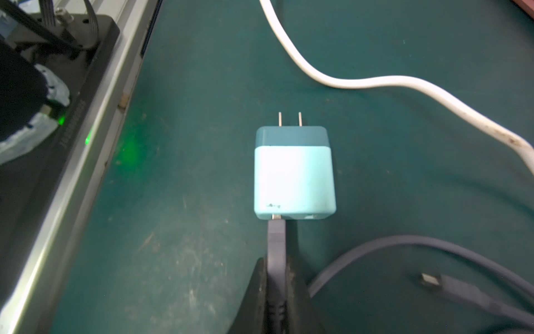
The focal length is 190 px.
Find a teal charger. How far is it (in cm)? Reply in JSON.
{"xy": [293, 171], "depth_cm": 9.5}
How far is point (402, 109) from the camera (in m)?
0.145
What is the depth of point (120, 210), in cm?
10.9
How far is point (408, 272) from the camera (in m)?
0.100
